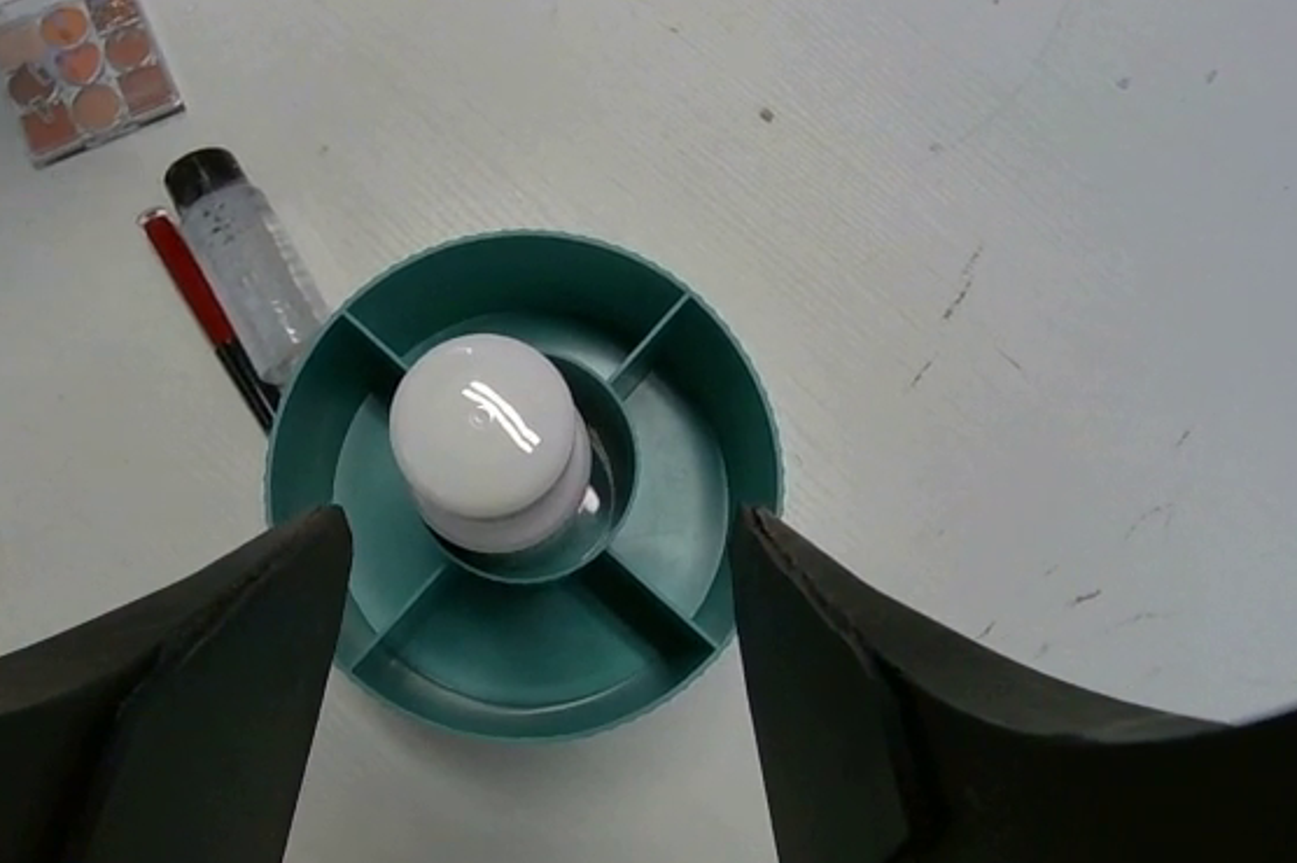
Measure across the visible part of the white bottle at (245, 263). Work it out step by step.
Real size: about 3.3 cm
Edge pixels: (210, 282), (288, 240)
Size in the image = sqrt((288 - 210)^2 + (282 - 240)^2) = 89 px
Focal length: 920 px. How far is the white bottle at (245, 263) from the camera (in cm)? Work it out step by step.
Depth = focal length * real size / size in the image = 920 * 3.3 / 89 = 34.1 cm
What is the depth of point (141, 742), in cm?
8.0
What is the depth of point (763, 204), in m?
0.381
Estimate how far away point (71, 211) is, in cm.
37.2
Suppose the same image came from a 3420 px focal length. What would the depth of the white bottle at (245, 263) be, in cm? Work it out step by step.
Depth = focal length * real size / size in the image = 3420 * 3.3 / 89 = 126.8 cm
